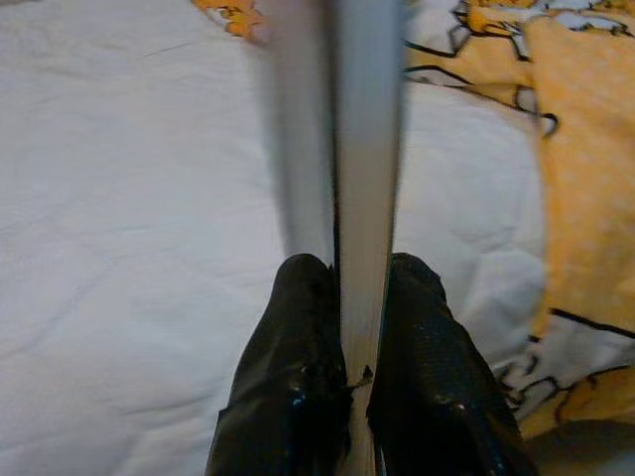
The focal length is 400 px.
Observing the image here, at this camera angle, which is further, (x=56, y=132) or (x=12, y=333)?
(x=56, y=132)

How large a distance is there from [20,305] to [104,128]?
274 millimetres

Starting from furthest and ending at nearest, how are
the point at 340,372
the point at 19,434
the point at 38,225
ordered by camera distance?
the point at 38,225 → the point at 19,434 → the point at 340,372

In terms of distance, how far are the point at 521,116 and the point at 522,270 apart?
0.653 feet

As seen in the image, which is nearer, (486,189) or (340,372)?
(340,372)

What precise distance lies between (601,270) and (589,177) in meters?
0.086

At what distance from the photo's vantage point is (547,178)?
1.242 feet

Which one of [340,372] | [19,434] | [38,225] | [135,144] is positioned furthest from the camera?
[135,144]

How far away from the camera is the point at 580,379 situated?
407 millimetres

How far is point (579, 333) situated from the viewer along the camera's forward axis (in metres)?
0.370

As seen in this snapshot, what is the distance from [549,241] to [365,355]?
351 millimetres

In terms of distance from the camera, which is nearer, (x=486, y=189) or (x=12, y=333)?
(x=12, y=333)

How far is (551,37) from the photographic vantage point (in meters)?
0.475

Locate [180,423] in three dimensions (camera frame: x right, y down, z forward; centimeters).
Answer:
(-9.3, 12.6, 26.9)

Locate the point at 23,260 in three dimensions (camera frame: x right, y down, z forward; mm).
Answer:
(-242, 20, 327)

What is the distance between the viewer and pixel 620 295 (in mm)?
371

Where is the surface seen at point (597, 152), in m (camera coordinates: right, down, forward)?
(0.263, -0.079, 0.377)

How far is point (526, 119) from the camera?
44.7 centimetres

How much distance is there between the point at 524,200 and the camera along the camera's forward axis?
0.376m

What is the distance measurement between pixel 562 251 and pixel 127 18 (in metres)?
0.932

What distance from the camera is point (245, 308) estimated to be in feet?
0.977

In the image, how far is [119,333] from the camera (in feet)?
0.924

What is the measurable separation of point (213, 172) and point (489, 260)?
276 millimetres
